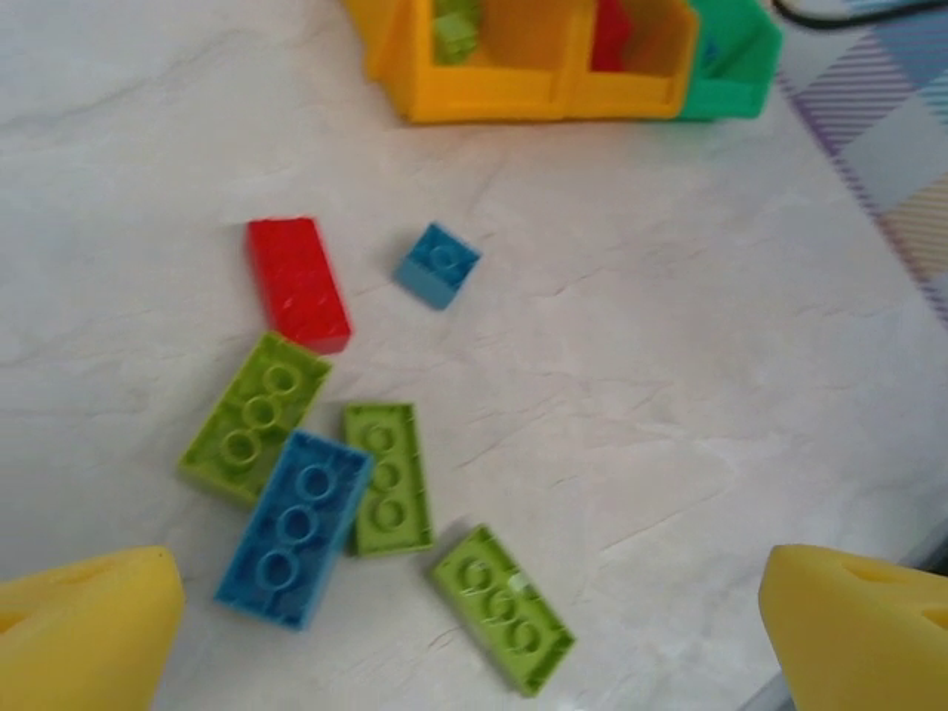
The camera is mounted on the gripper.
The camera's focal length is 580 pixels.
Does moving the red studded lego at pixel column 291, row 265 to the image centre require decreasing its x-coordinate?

No.

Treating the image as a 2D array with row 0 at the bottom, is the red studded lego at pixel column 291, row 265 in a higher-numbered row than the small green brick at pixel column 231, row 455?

Yes.

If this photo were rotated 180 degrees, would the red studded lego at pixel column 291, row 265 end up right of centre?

Yes.

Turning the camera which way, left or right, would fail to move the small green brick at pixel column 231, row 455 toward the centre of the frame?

Right.

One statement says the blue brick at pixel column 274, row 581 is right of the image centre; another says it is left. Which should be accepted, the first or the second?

The second.

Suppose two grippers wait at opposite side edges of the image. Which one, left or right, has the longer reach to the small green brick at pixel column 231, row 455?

Right.

